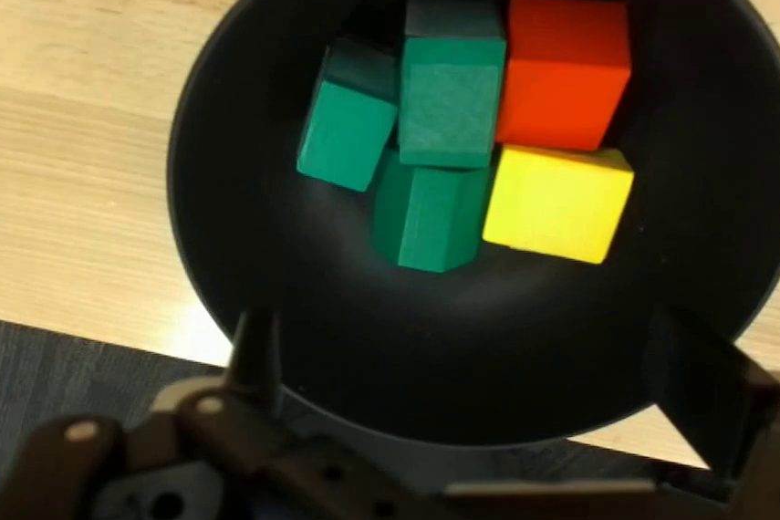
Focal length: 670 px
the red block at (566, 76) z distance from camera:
18.6 cm
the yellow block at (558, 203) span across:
4.0 cm
